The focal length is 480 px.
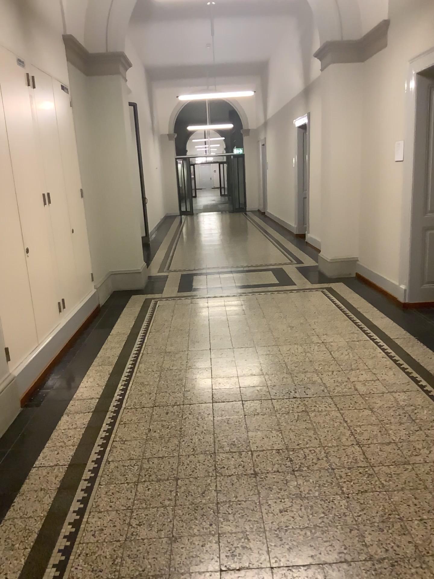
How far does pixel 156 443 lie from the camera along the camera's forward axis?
9.10 ft

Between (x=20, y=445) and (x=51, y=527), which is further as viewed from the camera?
(x=20, y=445)

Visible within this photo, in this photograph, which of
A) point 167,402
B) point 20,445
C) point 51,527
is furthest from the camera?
point 167,402

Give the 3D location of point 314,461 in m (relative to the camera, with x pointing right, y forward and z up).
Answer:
(0.51, 2.51, -0.93)

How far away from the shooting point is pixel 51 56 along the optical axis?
15.3 ft

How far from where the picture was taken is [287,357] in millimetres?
3908

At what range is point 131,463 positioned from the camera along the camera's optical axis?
260cm

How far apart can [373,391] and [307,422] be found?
24.7 inches

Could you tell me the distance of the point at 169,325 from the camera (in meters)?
4.75

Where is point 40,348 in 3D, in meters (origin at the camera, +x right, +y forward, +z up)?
(-1.36, 3.72, -0.51)

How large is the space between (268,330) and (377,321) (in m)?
1.06

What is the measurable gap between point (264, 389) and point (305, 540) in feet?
4.66

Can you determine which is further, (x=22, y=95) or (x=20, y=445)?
(x=22, y=95)

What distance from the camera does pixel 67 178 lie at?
4930 millimetres

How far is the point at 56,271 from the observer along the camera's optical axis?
4.41 m

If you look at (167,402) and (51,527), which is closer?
(51,527)

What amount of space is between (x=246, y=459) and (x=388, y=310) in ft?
9.69

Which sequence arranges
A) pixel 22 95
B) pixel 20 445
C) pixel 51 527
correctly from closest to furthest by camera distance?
pixel 51 527
pixel 20 445
pixel 22 95

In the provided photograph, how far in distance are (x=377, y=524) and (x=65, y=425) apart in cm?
190

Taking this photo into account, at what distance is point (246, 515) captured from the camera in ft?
7.05

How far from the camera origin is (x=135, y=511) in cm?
222

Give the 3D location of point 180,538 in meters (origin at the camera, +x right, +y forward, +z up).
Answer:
(-0.15, 2.04, -1.08)

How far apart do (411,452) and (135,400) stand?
1.76 meters
